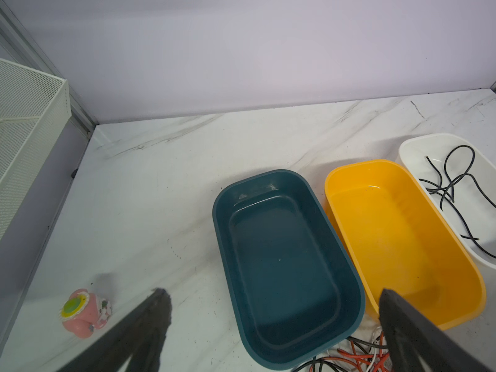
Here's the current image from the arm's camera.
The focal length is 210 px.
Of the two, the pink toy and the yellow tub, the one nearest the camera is the pink toy.
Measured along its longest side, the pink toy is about 6.0 centimeters.
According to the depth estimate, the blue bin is 32.5 centimeters from the camera.
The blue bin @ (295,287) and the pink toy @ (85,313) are 27.7 centimeters apart.
